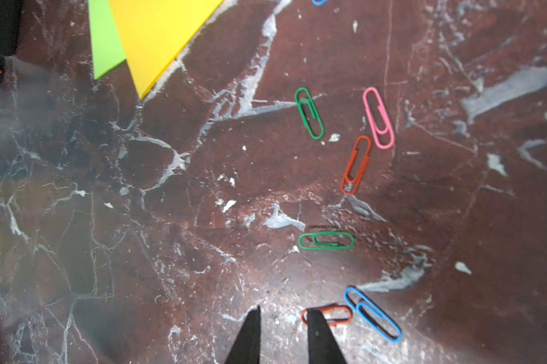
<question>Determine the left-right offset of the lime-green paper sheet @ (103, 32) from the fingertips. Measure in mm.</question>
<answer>168mm to the left</answer>
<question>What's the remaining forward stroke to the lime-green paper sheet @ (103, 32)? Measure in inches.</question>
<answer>8.1in</answer>
